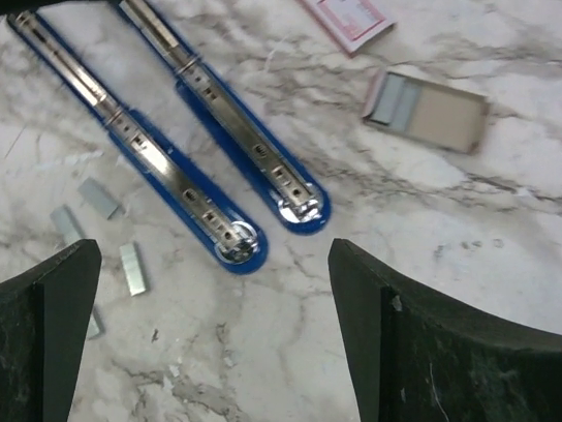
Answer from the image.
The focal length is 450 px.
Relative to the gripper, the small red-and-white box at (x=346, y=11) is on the right.
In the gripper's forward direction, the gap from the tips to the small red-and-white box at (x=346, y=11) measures two hundred twenty-five millimetres.
